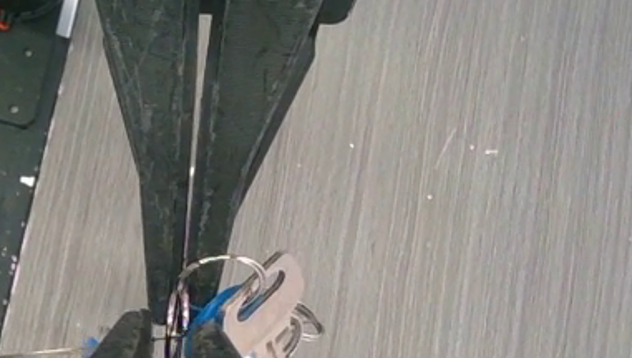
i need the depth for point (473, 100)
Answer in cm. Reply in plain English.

In camera coordinates, point (473, 100) has a depth of 60.3 cm.

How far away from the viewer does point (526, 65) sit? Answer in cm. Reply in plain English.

From the lens, point (526, 65) is about 62.9 cm away.

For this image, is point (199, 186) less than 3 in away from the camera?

no

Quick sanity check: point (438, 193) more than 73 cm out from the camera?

no

